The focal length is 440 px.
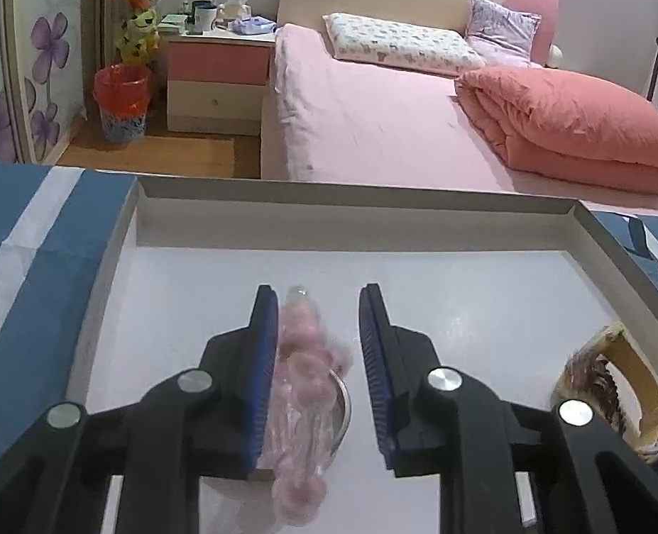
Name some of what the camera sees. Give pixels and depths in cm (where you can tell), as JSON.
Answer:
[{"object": "shallow white tray", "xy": [632, 274], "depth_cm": 25.5}, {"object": "silver bangle", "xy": [342, 411]}, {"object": "nightstand", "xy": [218, 78], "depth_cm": 163.7}, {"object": "clear bag", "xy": [303, 369]}, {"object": "pink bed", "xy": [376, 128], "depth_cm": 113.7}]

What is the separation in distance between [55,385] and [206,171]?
154.7cm

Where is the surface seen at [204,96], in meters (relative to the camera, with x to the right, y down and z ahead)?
(-0.530, -0.708, 1.683)

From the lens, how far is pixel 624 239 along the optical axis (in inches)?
13.50

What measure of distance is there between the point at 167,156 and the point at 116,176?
58.89 inches

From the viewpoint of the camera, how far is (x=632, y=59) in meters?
2.113

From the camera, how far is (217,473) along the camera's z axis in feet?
0.230

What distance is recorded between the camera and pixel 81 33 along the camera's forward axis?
1473mm

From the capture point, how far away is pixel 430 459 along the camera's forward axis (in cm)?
7.2

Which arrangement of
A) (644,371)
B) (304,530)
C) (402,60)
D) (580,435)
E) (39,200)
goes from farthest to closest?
1. (402,60)
2. (39,200)
3. (644,371)
4. (304,530)
5. (580,435)

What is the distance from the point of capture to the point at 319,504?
150 millimetres

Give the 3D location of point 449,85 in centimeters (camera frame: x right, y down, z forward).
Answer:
(47.0, -68.1, 152.2)

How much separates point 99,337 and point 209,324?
0.057m

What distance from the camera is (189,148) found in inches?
67.42

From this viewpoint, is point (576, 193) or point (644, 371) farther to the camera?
point (576, 193)

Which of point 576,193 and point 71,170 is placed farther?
point 576,193

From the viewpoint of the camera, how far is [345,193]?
26.6cm

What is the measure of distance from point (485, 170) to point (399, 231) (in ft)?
2.961
